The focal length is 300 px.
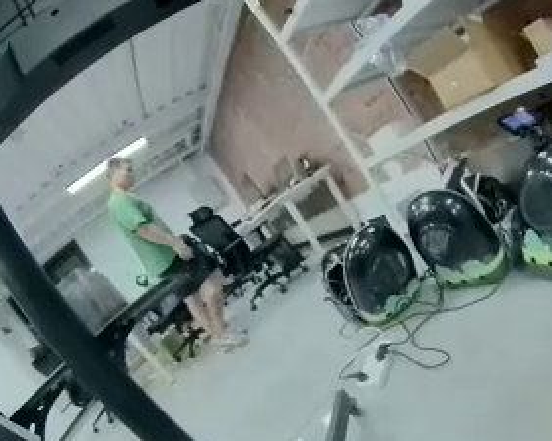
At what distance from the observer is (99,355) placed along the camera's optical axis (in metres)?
0.326

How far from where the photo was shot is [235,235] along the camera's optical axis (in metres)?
3.123

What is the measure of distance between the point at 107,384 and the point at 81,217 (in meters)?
6.083

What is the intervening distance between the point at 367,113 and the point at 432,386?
2157mm

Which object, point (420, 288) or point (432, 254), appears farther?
point (420, 288)

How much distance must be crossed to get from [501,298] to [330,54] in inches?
85.75

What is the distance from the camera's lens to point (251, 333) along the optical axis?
2.266 metres

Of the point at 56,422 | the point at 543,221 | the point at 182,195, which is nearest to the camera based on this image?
the point at 543,221

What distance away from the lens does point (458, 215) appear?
2.946ft

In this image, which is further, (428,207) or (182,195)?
(182,195)

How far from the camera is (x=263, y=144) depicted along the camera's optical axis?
411.8 cm

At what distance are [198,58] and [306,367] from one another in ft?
13.806

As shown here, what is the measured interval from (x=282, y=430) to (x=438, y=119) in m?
1.354

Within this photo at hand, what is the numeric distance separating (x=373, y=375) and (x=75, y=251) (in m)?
6.091

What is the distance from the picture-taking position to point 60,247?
5.257 meters

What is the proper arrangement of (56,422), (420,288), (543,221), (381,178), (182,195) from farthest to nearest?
(182,195) → (56,422) → (381,178) → (420,288) → (543,221)

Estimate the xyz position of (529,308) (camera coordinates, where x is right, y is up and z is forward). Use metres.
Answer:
(0.756, -0.217, 0.683)

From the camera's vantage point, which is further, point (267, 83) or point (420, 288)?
point (267, 83)

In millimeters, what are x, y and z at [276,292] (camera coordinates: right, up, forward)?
(0, -732, 3045)

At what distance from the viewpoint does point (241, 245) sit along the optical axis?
9.736 ft

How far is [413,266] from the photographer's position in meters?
1.096

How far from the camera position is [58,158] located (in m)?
4.080

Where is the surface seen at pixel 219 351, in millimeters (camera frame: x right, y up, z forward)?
(-500, -1072, 2356)
